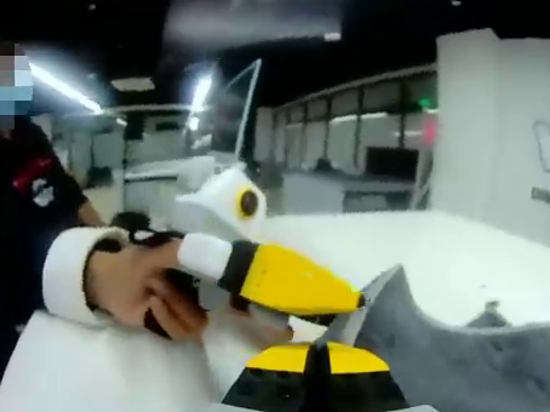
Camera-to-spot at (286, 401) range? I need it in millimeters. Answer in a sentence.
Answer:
It's roughly 59 mm from the lens.
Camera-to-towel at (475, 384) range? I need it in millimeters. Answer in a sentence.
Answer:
It's roughly 109 mm from the lens.
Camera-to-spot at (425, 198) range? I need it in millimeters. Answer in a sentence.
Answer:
It's roughly 2418 mm from the lens.
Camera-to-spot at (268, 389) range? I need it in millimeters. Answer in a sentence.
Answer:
It's roughly 65 mm from the lens.
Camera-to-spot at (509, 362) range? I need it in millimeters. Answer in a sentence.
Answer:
It's roughly 105 mm from the lens.
